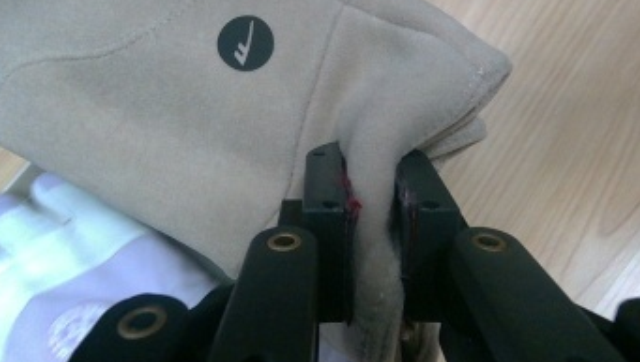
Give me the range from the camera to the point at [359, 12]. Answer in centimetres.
12.6 centimetres
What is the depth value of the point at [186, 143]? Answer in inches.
5.6 inches
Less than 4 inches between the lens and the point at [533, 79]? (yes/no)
no
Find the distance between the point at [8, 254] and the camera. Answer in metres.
0.208 metres
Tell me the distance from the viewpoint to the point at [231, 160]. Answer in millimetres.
138 millimetres
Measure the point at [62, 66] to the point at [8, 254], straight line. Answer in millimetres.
118 millimetres
